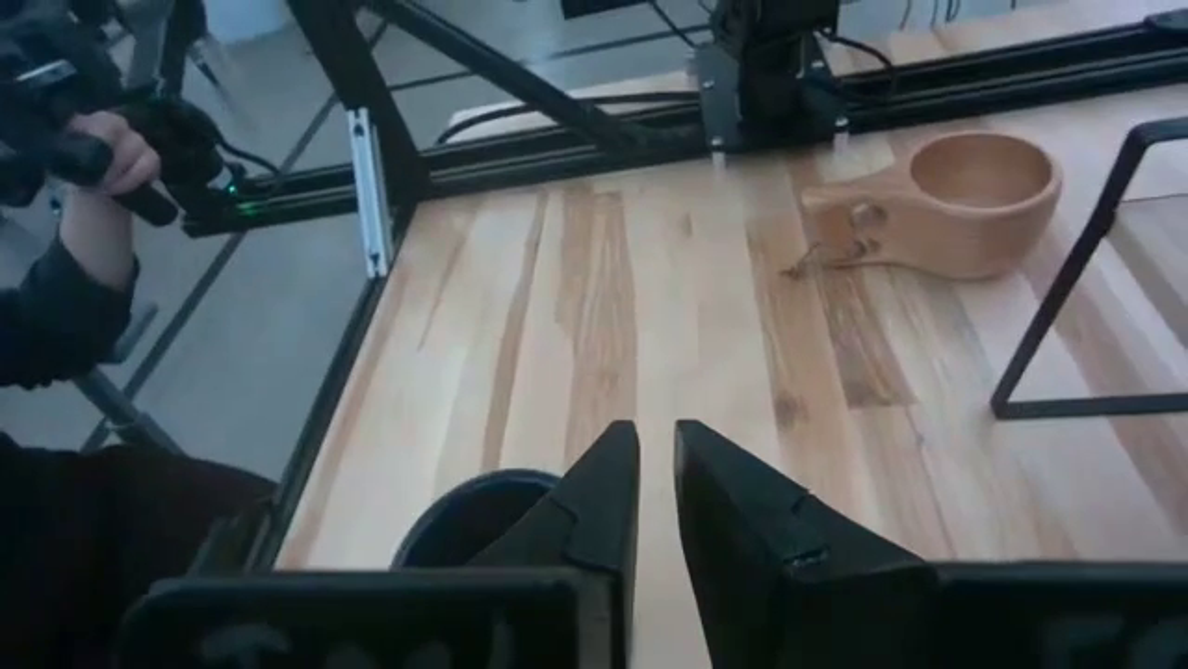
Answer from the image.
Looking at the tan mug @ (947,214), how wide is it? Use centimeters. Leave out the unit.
9
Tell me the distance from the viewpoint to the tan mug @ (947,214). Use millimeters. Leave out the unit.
374
